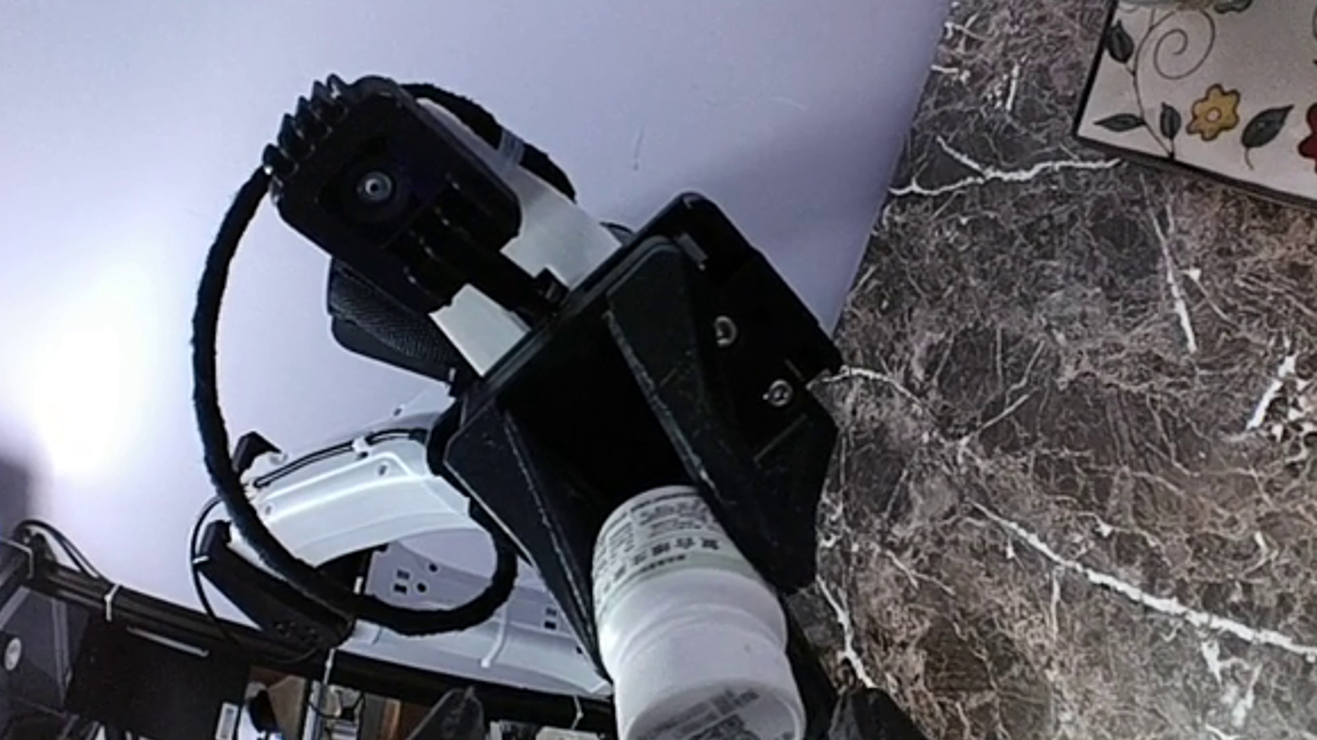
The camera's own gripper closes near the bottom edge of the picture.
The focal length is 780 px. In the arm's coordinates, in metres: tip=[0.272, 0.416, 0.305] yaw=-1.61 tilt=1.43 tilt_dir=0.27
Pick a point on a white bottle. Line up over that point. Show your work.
White bottle: at (691, 625)
Spot straight below the gripper: (664, 727)
Gap right in the image: about 0.002 m
Gap up in the image: about 0.014 m
Image right, in the arm's axes = (cos(yaw), sin(yaw)) = (cos(-1.61), sin(-1.61)) = (-0.039, -0.999)
Image up, in the arm's axes = (-sin(yaw), cos(yaw)) = (0.999, -0.039)
Move = gap right * image right + gap up * image up = 0.002 * (-0.039, -0.999) + 0.014 * (0.999, -0.039) = (0.014, -0.003) m
New position = tip + move = (0.272, 0.416) + (0.014, -0.003) = (0.286, 0.413) m
Distance to move = sqrt(0.014^2 + (-0.003)^2) = 0.014 m
Already lined up (within 0.02 m)? 0.014 < 0.02, so yes
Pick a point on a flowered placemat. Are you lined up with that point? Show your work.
Flowered placemat: at (1256, 91)
Spot straight below the gripper: (664, 727)
Gap right in the image: about 0.099 m
Gap up in the image: about 0.269 m
Image right, in the arm's axes = (cos(yaw), sin(yaw)) = (cos(-1.61), sin(-1.61)) = (-0.039, -0.999)
Image up, in the arm's axes = (-sin(yaw), cos(yaw)) = (0.999, -0.039)
Move = gap right * image right + gap up * image up = 0.099 * (-0.039, -0.999) + 0.269 * (0.999, -0.039) = (0.265, -0.109) m
New position = tip + move = (0.272, 0.416) + (0.265, -0.109) = (0.537, 0.307) m
Distance to move = sqrt(0.265^2 + (-0.109)^2) = 0.287 m
Lined up (within 0.02 m)? 0.287 >= 0.02, so no
